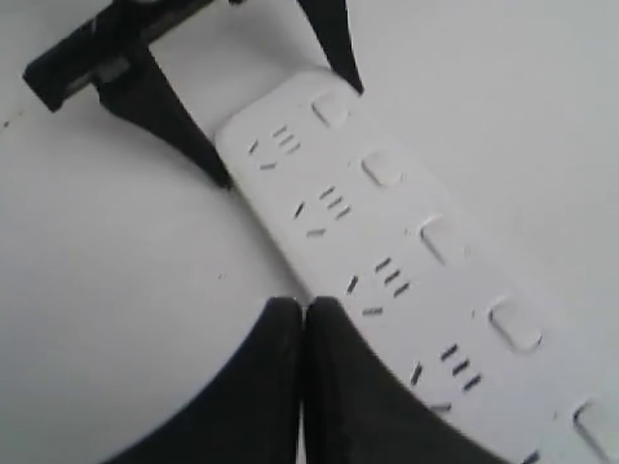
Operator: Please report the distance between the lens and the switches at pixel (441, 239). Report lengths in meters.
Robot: 0.257
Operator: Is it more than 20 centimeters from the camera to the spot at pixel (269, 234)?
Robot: yes
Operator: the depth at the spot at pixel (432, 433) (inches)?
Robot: 2.9
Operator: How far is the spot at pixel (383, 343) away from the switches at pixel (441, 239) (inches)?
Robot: 1.9
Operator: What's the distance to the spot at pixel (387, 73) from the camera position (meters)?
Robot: 0.336
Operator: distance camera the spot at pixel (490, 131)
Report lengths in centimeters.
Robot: 31.0
